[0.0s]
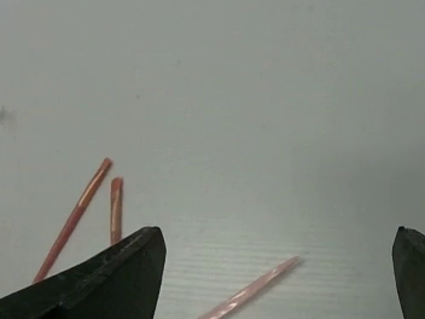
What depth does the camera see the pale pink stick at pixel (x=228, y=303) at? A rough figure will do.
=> Around 299 mm.
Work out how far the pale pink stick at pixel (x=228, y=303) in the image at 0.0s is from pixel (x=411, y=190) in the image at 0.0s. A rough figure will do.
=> Around 137 mm.
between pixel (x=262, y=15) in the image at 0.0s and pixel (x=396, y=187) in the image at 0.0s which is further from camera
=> Pixel (x=262, y=15) in the image at 0.0s.
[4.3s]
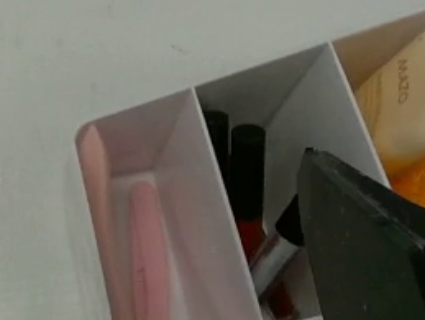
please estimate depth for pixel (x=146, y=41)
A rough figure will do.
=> Around 354 mm.
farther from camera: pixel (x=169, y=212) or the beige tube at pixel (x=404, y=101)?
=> Pixel (x=169, y=212).
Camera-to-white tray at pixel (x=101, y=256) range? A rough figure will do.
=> Around 255 mm.
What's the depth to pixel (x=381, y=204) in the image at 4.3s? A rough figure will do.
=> Around 110 mm.
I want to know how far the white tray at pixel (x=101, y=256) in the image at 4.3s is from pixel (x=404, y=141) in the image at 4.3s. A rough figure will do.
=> Around 120 mm.
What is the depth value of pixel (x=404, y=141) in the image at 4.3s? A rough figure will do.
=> Around 228 mm.
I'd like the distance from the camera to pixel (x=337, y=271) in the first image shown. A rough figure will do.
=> Around 288 mm.
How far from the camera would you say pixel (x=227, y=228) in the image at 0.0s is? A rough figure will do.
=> Around 315 mm.
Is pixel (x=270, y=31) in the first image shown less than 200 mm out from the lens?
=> No.
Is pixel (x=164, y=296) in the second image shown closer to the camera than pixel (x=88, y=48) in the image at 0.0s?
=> Yes.
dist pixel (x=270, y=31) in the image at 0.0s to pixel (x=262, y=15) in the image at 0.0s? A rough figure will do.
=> Around 16 mm.
